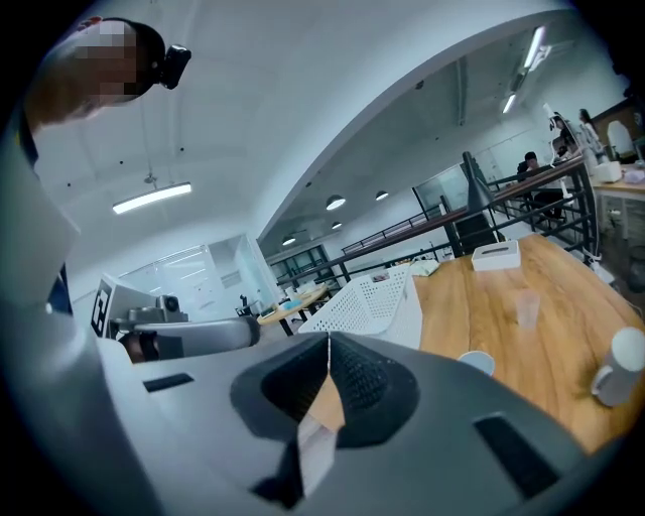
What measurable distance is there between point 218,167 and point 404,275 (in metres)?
3.582

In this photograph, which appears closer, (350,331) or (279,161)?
(350,331)

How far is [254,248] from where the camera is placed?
126.49 inches

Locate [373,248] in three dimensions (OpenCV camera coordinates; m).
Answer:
(0.467, -0.074, 1.545)

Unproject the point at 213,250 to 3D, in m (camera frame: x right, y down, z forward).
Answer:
(-2.533, -0.112, 2.869)

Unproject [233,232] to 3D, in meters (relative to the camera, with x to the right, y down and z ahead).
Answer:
(-2.065, -0.505, 2.962)

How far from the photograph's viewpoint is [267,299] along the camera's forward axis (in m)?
3.581

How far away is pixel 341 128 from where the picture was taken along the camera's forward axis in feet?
4.015

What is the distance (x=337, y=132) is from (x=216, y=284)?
10.321 ft

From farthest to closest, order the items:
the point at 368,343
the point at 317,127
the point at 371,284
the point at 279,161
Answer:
the point at 279,161
the point at 317,127
the point at 371,284
the point at 368,343

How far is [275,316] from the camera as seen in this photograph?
1.487 meters

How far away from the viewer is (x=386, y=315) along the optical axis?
575 millimetres

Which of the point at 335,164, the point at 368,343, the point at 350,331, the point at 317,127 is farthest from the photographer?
the point at 335,164

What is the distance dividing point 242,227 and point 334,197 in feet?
7.388

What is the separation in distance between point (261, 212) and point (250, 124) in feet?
5.376

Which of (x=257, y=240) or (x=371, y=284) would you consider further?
(x=257, y=240)

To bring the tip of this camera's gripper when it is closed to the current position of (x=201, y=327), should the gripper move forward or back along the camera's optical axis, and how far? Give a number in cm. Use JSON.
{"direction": "back", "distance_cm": 2.2}

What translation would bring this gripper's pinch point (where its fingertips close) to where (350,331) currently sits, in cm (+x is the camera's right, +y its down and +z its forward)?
(8.3, 21.1, 38.8)

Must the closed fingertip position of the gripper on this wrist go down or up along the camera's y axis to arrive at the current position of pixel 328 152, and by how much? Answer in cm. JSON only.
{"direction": "up", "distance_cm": 120.3}

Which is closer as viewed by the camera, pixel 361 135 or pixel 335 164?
pixel 361 135

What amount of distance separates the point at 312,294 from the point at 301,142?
187.5cm

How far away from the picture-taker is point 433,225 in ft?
3.520

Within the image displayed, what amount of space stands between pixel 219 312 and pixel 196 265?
1.017m

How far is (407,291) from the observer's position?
0.372m

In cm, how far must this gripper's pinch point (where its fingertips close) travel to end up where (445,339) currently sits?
45.1

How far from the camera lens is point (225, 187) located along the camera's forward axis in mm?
2855

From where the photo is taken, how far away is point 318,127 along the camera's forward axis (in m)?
1.390
